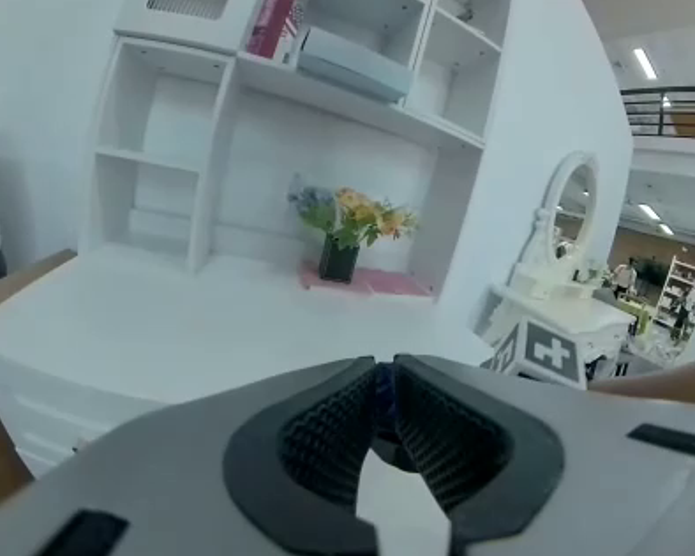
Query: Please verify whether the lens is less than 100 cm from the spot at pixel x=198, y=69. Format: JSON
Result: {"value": true}
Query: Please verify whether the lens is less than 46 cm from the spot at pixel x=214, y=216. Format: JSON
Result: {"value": false}
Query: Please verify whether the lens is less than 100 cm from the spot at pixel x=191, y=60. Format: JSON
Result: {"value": true}
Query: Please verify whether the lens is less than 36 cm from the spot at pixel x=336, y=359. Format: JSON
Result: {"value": false}
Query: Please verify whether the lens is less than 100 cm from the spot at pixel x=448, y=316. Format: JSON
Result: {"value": true}
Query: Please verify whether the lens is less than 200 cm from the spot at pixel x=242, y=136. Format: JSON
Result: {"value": true}
